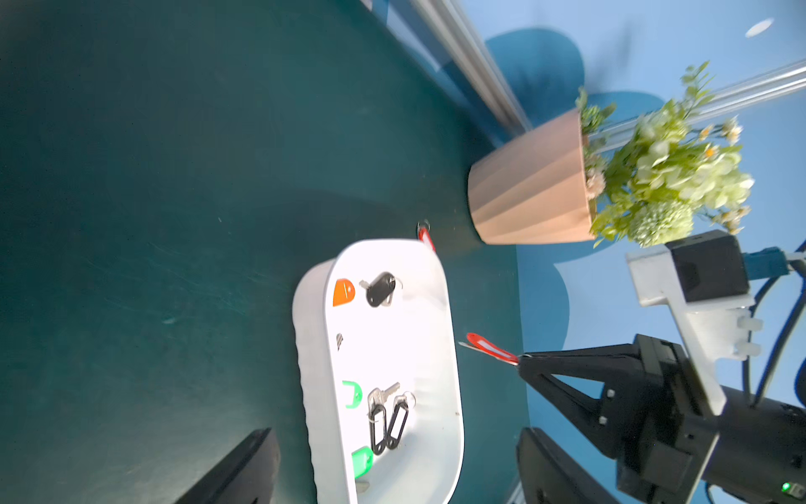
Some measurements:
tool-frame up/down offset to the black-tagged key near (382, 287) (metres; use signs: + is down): 0.068
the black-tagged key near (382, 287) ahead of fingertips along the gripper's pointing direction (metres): 0.196
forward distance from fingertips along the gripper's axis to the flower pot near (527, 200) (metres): 0.359
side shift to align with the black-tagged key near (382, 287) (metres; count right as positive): -0.017
